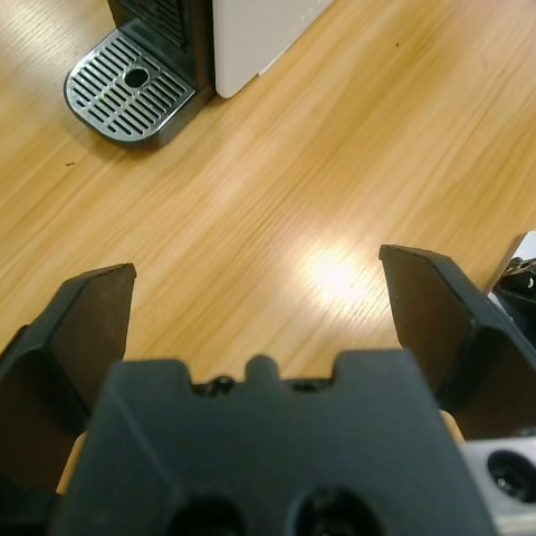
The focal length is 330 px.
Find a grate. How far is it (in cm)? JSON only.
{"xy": [121, 89], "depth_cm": 25.3}
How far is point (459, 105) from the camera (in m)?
0.311
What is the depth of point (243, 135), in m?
0.284
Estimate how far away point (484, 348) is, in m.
0.074
